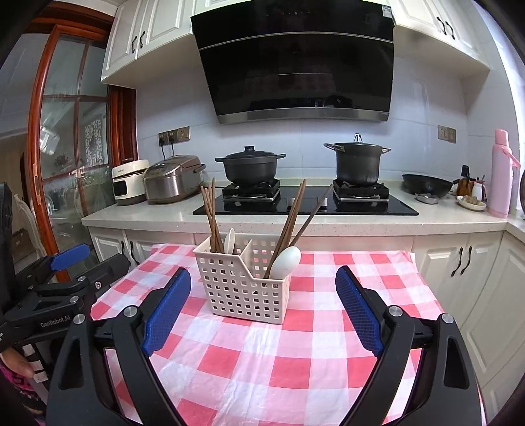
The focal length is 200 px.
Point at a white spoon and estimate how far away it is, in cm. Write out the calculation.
Location: (288, 259)
Endpoints: (277, 257), (293, 270)
Size in pixels = √((293 - 277)² + (270 - 257)²) = 21 px
True size ≈ 3.0 cm
Depth = focal length · true size / size in pixels = 200 · 3.0 / 21 = 28.6 cm
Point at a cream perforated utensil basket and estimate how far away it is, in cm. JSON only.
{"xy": [236, 287], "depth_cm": 31.6}
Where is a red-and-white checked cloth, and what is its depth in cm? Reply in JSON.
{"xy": [225, 370], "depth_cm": 23.7}
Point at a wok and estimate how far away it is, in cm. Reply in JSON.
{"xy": [418, 183], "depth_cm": 76.1}
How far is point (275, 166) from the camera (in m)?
0.821
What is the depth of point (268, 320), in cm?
32.8
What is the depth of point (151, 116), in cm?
113.6
